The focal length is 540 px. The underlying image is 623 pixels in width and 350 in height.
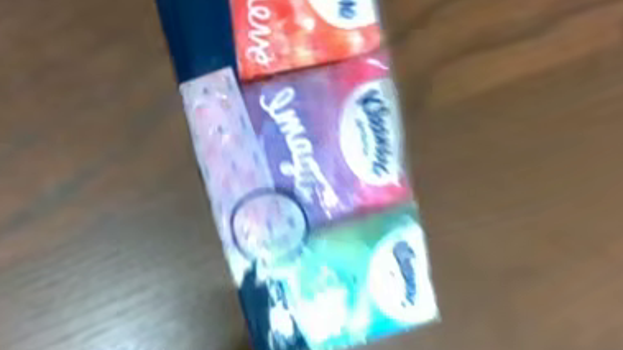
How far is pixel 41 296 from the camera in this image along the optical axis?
0.232m

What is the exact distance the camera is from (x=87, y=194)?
0.227 m

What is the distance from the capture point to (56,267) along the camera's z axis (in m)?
0.231

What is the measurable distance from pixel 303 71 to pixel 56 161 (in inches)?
4.56

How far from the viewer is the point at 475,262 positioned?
0.261 metres

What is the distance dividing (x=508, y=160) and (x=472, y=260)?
52 mm

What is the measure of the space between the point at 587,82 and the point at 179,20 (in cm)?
18.8

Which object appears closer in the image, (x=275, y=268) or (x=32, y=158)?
(x=275, y=268)

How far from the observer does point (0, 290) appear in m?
0.229

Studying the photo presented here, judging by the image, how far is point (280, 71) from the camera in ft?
0.573

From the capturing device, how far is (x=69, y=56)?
0.216 m

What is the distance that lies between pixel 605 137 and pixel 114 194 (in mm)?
230

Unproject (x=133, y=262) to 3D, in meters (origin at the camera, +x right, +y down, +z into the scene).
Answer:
(-0.079, 0.039, 0.236)

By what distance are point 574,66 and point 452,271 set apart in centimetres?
11.2

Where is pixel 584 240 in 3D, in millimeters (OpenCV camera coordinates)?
(140, 34, 267)

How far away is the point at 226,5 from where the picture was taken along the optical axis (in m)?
0.168

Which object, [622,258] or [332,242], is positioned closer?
[332,242]

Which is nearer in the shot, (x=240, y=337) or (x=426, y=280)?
(x=426, y=280)

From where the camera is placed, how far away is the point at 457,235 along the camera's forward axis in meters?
0.256

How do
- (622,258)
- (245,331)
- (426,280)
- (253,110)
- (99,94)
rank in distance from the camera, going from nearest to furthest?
1. (253,110)
2. (426,280)
3. (99,94)
4. (245,331)
5. (622,258)

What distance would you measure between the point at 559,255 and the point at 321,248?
0.485 ft

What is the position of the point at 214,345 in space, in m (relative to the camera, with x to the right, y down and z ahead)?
(-0.046, 0.081, 0.249)

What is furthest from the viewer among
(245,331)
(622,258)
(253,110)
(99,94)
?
(622,258)
